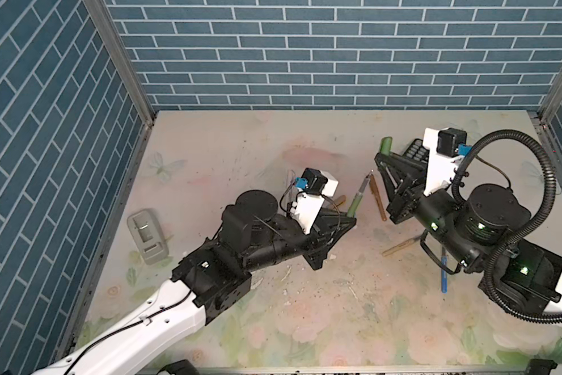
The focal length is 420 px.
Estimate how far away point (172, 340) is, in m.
0.501
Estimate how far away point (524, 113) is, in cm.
126.0
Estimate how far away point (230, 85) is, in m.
1.194
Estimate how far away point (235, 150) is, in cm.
115.7
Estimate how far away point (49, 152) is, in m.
0.830
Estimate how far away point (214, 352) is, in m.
0.821
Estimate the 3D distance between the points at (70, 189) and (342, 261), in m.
0.615
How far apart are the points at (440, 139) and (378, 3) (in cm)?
57.1
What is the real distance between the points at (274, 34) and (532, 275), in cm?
81.4
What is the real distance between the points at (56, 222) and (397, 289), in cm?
72.5
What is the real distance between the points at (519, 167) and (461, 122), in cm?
21.3
